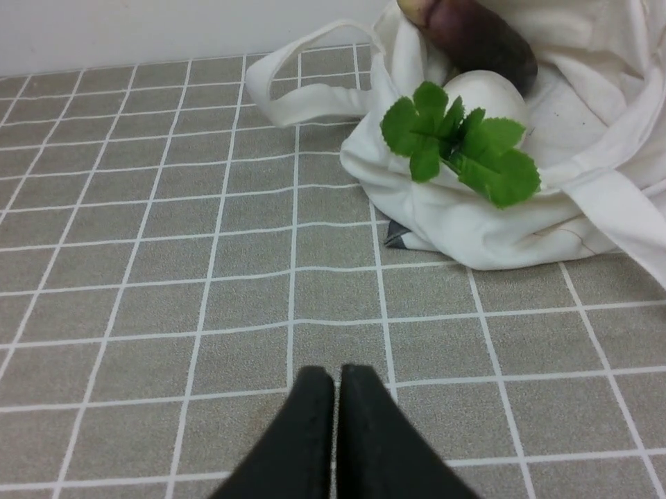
Input: Depth reading at pixel column 113, row 346, in metres?
Output: I'd say 0.315 m.
Input: How far apart, point to point, are pixel column 584, row 73 and pixel column 663, row 302, in metres?
Output: roughly 0.191 m
Input: Check if pixel column 328, row 452 is closer to camera than pixel column 584, row 73.
Output: yes
